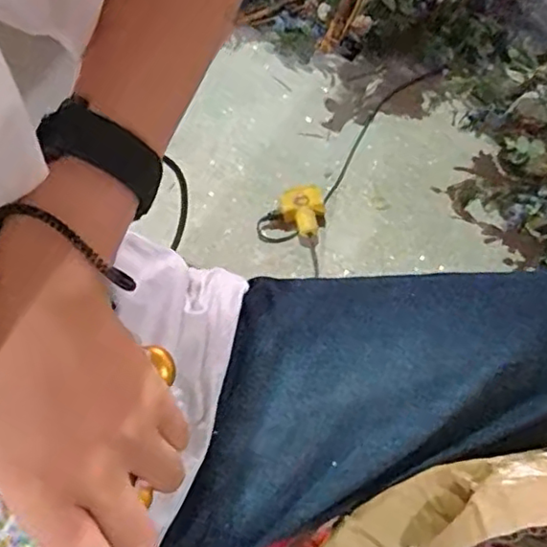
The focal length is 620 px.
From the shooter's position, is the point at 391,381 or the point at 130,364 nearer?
the point at 130,364

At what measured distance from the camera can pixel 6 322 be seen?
0.805ft

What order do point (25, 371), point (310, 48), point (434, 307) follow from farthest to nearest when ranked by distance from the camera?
point (310, 48) → point (434, 307) → point (25, 371)

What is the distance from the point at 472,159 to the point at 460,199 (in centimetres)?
11.0

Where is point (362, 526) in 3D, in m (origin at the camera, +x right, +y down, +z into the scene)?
(0.051, 0.145, 0.356)

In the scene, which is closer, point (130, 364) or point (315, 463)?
point (130, 364)

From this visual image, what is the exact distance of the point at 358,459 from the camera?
1.215ft

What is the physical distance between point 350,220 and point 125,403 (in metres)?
0.876

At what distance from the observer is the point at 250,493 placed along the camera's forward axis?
0.360m

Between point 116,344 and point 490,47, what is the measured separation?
102.8 cm

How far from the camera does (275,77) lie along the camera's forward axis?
4.153 ft

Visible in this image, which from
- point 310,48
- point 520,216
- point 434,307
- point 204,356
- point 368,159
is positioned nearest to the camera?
point 204,356

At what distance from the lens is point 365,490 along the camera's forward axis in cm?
37.7

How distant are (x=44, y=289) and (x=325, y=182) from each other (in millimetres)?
888

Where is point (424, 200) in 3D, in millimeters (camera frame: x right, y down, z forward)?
(266, -128, 1077)

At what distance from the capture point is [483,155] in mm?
1151

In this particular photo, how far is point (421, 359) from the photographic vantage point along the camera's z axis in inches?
14.62

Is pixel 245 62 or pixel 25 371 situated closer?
pixel 25 371

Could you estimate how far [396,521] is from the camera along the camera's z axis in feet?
1.120

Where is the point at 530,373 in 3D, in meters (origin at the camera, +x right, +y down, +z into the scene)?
(0.157, 0.061, 0.377)

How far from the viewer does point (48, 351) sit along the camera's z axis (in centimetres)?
24.6

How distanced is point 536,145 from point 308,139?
1.358ft

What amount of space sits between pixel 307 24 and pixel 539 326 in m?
1.002
